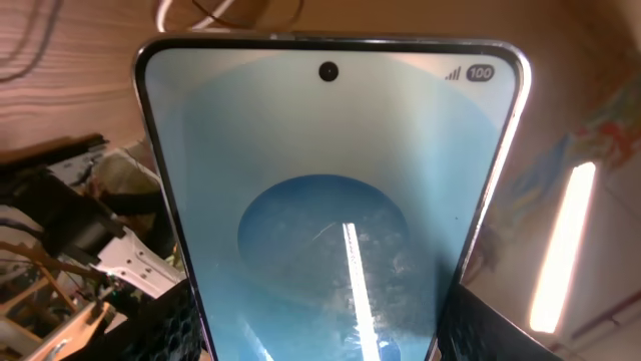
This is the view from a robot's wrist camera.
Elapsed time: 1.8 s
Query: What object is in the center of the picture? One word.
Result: Phone
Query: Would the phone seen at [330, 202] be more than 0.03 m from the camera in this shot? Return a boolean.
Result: True
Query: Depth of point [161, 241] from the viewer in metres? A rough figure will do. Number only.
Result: 1.68
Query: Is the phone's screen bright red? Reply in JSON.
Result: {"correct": false, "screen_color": "pale blue"}
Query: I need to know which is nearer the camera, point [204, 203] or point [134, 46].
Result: point [204, 203]
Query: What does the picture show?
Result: A smartphone with a pale blue screen is held up close to the camera, with a blurry, cluttered wooden surface and cables behind it.
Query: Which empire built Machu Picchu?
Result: The Inca Empire
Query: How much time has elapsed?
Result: The elapsed time is 1.8 s.
